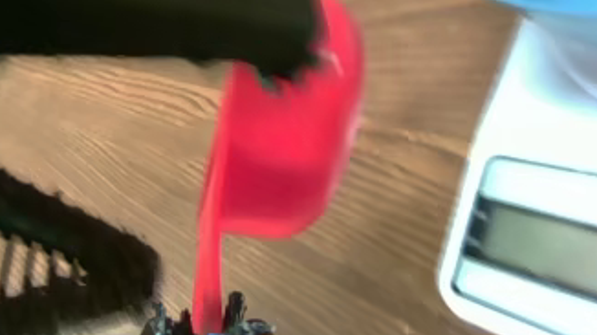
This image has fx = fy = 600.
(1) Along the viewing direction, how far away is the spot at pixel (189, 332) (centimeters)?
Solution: 8.7
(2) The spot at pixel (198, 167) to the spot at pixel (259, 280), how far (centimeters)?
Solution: 10.3
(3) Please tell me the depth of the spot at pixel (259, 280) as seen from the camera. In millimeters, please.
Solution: 324
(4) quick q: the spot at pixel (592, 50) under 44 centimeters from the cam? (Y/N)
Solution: Y
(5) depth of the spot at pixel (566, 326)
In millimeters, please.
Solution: 206
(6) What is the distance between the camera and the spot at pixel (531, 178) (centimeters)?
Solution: 22.4
